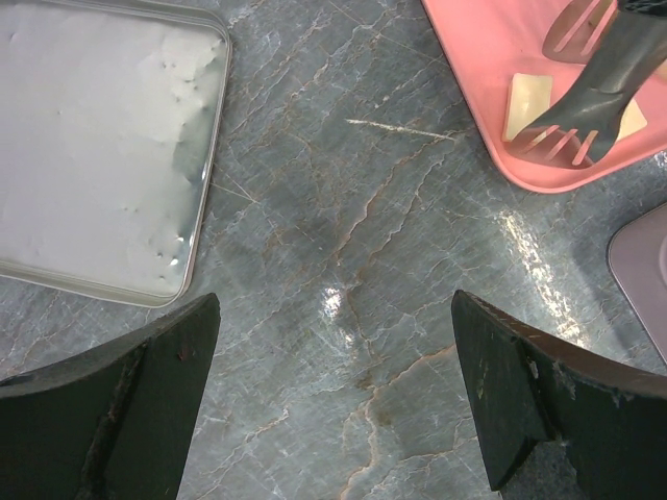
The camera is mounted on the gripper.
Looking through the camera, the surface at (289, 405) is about 258 mm away.
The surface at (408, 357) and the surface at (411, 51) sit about 185 mm from each other.
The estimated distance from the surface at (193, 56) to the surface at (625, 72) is 231 mm.
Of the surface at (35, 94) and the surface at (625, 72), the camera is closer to the surface at (625, 72).
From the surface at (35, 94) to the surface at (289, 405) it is 262 mm.
